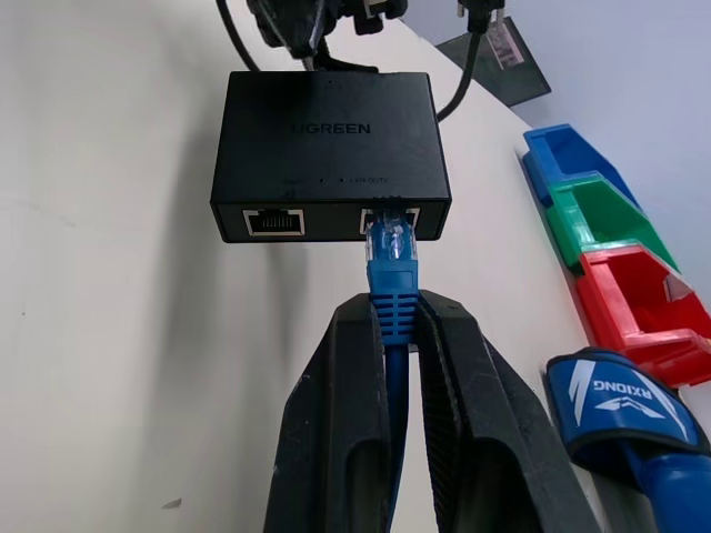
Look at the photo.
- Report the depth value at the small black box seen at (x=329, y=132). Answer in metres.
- about 0.133 metres
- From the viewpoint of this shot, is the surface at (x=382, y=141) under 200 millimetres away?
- yes
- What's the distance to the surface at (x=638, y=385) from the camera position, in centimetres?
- about 32.5 centimetres
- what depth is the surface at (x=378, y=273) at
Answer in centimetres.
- about 10.4 centimetres
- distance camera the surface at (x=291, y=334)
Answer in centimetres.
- about 20.8 centimetres
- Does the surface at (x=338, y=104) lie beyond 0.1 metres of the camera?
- yes
